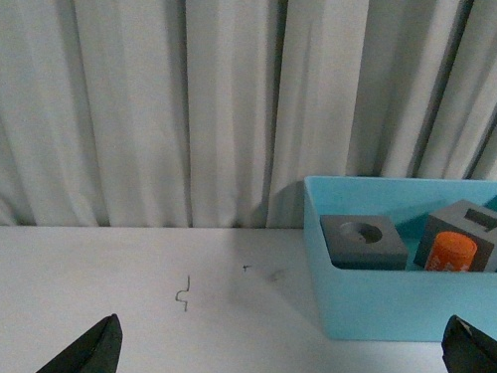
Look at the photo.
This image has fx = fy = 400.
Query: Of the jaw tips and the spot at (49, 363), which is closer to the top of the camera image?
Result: The jaw tips.
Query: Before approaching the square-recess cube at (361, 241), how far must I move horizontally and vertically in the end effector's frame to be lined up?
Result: 141 mm right, then 176 mm down.
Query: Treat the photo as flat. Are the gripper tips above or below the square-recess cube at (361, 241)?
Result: Below.
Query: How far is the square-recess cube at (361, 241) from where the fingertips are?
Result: Around 404 mm.
